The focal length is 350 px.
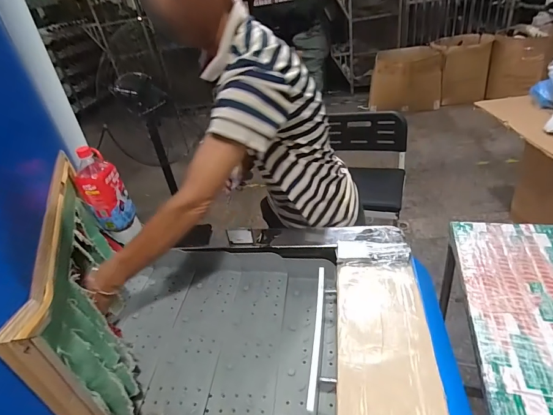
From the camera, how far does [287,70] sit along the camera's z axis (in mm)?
685

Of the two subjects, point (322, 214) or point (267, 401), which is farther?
point (322, 214)

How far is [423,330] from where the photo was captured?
0.63 m

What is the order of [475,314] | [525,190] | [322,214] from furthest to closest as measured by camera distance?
[525,190] > [322,214] > [475,314]

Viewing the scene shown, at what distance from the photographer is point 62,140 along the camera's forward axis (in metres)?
0.90

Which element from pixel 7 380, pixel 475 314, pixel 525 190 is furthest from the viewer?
pixel 525 190

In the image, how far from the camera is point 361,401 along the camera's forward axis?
53.7 cm

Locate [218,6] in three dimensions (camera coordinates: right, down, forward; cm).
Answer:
(-10.9, -38.0, 65.5)

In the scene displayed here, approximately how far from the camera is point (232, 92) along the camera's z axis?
639mm

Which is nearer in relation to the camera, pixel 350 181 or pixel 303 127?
pixel 303 127

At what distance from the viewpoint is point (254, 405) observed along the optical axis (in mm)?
618

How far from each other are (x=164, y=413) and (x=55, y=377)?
0.24 m

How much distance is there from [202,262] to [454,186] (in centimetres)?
215.6

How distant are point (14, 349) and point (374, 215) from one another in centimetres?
208.0

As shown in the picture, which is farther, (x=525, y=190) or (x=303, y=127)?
(x=525, y=190)

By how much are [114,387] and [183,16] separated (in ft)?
2.09

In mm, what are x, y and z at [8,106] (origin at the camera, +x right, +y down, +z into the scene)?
(-519, -195, 669)

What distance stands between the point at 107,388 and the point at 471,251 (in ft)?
2.79

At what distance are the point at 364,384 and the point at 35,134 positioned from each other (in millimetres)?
831

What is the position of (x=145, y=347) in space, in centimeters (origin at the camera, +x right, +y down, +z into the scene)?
(-27.5, 29.4, 72.9)

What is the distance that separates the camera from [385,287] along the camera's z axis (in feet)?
2.34

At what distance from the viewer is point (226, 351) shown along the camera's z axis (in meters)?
0.71

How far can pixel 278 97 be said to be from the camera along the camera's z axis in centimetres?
68.2
